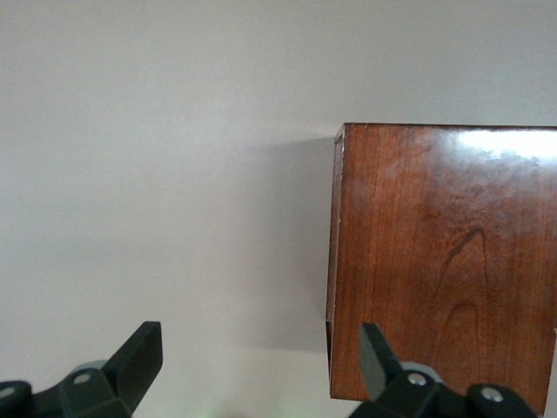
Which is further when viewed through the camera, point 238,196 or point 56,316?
point 56,316

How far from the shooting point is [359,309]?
16.03 inches

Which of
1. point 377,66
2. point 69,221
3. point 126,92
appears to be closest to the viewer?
point 377,66

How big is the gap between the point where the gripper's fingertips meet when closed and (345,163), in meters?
0.27

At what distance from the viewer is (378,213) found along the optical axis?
0.39 m

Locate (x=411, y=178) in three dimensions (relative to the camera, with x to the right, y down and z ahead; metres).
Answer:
(0.147, -0.038, 0.380)

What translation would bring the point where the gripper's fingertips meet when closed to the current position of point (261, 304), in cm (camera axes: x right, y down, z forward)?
(-2.7, 11.1, 47.6)

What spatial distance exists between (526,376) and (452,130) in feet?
1.00

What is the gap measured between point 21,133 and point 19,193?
0.12 m

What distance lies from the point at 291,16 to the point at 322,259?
1.392 ft

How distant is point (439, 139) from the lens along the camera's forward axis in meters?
0.37

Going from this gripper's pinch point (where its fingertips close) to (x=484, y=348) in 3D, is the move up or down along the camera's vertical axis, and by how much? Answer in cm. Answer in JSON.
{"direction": "down", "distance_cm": 9.9}

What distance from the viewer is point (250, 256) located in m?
0.63

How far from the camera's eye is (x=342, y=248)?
399 millimetres

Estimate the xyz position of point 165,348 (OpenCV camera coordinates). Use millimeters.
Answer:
(-232, 273, 674)

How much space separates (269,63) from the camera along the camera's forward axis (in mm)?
579

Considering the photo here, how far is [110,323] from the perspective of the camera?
680 mm

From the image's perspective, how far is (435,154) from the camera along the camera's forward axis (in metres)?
0.37

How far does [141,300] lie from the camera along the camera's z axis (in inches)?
26.18

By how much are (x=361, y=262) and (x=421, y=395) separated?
0.31 meters

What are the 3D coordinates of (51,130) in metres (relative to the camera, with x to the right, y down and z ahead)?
(-0.437, -0.157, 0.636)

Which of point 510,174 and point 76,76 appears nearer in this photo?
point 510,174

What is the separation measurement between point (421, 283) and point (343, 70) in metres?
0.37

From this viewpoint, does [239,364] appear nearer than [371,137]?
No

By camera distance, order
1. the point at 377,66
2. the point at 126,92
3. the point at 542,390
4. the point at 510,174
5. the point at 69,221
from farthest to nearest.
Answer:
the point at 69,221 → the point at 126,92 → the point at 377,66 → the point at 542,390 → the point at 510,174

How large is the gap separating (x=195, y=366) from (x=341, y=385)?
36.3 centimetres

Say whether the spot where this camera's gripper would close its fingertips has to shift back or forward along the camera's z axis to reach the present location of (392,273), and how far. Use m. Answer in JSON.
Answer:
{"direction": "forward", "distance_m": 0.233}
